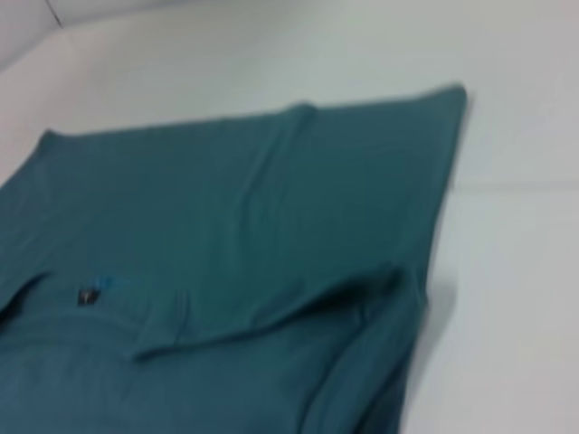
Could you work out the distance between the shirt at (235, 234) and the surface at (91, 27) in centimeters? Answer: around 85.0 cm
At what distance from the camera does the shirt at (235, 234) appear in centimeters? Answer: around 46.2 cm
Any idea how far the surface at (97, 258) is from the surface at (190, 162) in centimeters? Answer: around 14.5 cm
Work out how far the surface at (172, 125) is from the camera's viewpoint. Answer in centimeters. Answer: around 66.8 cm
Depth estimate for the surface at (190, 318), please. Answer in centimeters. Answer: around 40.0 cm
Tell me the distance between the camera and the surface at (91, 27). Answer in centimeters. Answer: around 112.0 cm
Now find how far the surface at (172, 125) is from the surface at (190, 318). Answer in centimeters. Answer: around 33.4 cm
